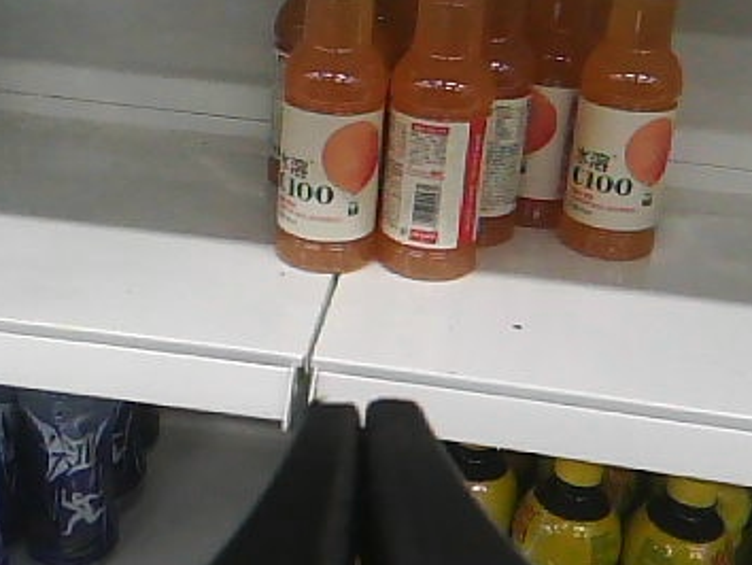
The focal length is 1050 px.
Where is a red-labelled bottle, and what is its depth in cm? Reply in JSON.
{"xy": [442, 83], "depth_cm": 61.2}
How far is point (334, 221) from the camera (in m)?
0.643
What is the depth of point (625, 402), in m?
0.544
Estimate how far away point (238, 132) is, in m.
0.873
